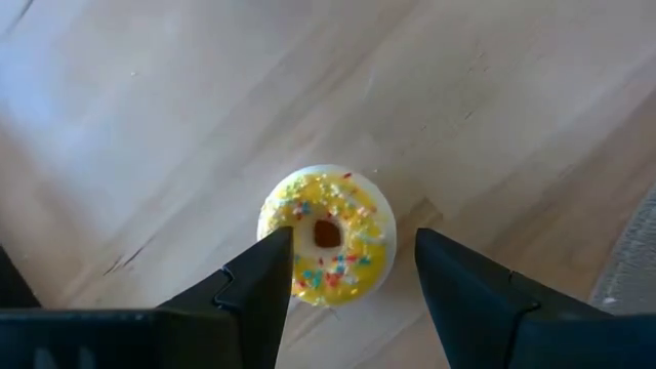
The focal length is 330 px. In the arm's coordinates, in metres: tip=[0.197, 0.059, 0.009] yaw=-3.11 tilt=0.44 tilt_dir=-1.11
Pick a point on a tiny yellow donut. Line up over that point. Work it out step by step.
Tiny yellow donut: at (328, 236)
Going straight down, the gripper lands at: (360, 245)
Gap right in the image ≈ -0.010 m
Gap up in the image ≈ 0.003 m
Image right, in the arm's axes = (cos(yaw), sin(yaw)) = (cos(-3.11), sin(-3.11)) = (-1.000, -0.032)
Image up, in the arm's axes = (-sin(yaw), cos(yaw)) = (0.032, -1.000)
Move = gap right * image right + gap up * image up = -0.010 * (-1.000, -0.032) + 0.003 * (0.032, -1.000) = (0.010, -0.003) m
New position = tip + move = (0.197, 0.059) + (0.010, -0.003) = (0.207, 0.056) m
Length of the move = sqrt(0.010^2 + (-0.003)^2) = 0.010 m
Lined up already (within 0.02 m)? 0.010 < 0.02, so yes
